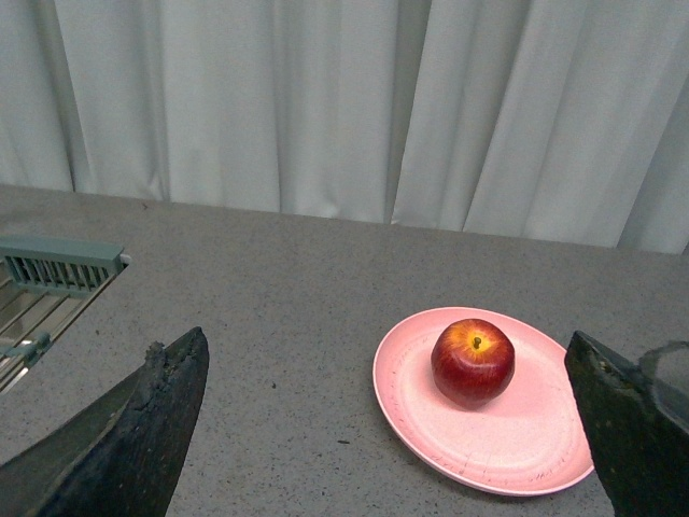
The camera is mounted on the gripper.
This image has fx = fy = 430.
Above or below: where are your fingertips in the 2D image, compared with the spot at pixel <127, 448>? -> Above
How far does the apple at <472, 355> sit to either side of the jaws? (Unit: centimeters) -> 10.9 cm to the right
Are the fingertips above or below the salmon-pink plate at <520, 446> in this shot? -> Above
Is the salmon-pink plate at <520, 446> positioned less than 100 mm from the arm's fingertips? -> No
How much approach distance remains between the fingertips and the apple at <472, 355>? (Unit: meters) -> About 0.223 m
